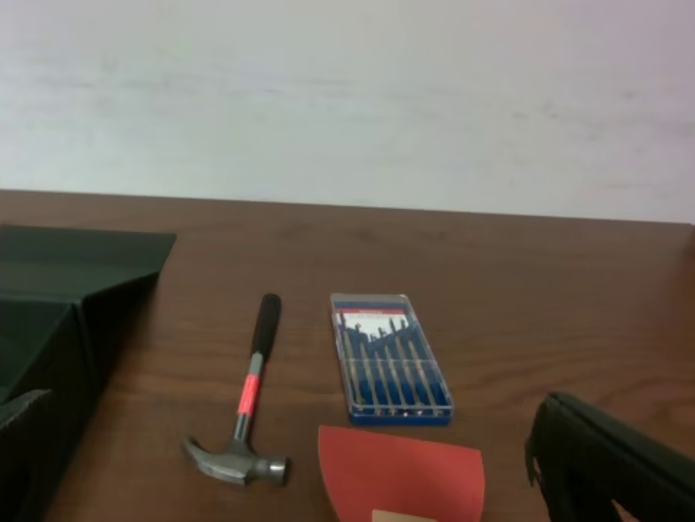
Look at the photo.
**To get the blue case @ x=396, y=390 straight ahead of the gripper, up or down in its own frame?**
down

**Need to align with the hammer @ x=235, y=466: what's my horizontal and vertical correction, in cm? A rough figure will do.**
left by 3 centimeters, down by 15 centimeters

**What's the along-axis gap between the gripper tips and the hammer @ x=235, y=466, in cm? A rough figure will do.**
12 centimeters

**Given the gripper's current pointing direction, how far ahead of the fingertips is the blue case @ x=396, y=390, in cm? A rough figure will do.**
19 centimeters

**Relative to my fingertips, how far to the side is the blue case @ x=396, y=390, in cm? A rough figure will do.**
right by 8 centimeters

